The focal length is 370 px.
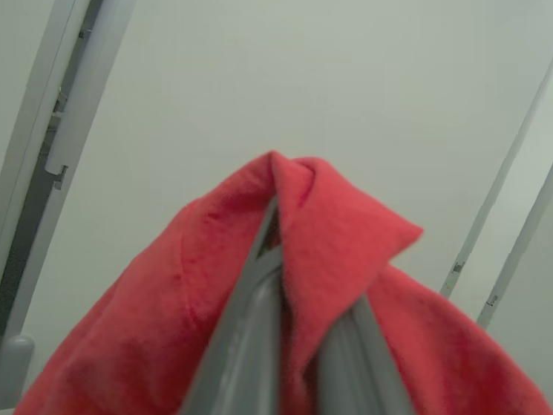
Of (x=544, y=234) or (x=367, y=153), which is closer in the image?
(x=367, y=153)

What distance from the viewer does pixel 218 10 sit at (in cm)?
48.6

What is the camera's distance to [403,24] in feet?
2.103

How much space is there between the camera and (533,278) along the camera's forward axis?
0.921 meters

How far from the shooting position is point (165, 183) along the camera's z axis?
552 millimetres

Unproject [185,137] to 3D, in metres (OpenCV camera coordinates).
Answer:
(-0.134, -0.102, 0.536)

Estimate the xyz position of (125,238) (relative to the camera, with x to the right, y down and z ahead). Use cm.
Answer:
(-22.4, 4.6, 55.8)

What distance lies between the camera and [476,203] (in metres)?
1.027

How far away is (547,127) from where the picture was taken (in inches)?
36.69

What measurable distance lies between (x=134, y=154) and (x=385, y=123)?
1.560 feet

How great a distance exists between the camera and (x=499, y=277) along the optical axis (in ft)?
3.302

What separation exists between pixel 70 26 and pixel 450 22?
67.8 centimetres

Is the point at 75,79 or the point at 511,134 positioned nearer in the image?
the point at 75,79

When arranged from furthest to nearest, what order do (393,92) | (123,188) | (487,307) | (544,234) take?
(487,307) → (544,234) → (393,92) → (123,188)

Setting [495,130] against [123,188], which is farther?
[495,130]

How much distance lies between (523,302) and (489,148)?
0.426 metres

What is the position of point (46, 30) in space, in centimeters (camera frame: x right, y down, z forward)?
(-26.1, -20.0, 40.9)

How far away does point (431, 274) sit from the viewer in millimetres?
1049

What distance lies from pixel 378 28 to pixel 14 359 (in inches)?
30.60

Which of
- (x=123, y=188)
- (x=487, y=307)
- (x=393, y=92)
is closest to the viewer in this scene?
(x=123, y=188)

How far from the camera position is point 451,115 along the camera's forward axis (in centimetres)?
81.2

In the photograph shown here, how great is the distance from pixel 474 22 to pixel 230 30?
56.2 cm

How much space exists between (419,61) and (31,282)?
75.8 cm
